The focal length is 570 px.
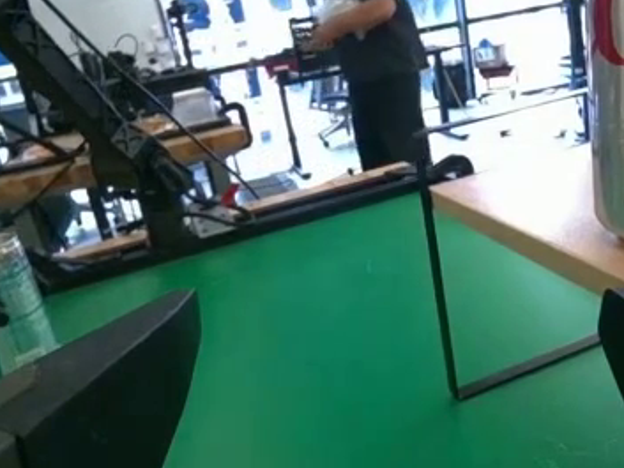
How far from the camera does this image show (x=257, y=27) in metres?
3.418

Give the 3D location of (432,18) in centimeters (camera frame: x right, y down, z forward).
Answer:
(71.2, -127.5, 332.9)

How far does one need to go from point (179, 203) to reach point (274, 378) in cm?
39.1

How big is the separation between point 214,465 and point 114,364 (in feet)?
0.978

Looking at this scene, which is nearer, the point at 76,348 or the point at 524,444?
the point at 76,348

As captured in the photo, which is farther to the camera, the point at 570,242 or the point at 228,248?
the point at 228,248

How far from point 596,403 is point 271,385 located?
0.213 meters

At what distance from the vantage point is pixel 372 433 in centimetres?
34.5

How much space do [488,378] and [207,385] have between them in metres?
0.200

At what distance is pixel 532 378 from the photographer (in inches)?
14.12

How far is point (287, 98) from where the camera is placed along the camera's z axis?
3085mm

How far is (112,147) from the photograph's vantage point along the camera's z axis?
679mm

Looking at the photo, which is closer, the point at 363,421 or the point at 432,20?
the point at 363,421

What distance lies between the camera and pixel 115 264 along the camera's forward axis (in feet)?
2.458

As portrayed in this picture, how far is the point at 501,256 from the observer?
0.527m

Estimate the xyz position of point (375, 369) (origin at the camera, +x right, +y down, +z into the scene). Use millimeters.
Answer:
(45, 95, 401)

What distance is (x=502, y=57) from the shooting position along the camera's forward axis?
3.375 m

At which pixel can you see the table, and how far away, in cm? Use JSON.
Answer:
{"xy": [504, 219], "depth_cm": 24.6}
